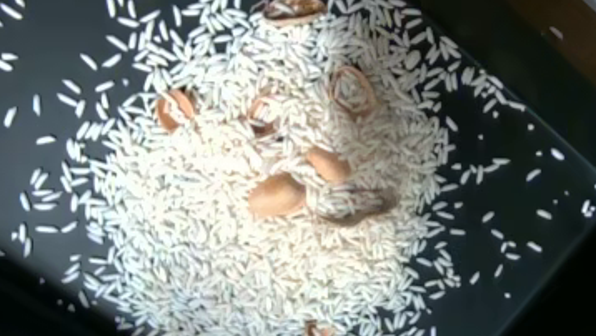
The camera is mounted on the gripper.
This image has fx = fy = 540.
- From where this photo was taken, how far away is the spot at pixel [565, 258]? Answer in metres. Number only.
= 0.200
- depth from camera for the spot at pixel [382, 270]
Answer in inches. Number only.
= 7.9
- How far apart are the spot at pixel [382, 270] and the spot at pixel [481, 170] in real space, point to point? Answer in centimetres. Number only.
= 5.3
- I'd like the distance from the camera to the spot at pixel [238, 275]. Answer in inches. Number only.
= 7.9
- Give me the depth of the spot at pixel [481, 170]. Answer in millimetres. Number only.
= 195
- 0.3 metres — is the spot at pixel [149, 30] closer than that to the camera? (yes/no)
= Yes
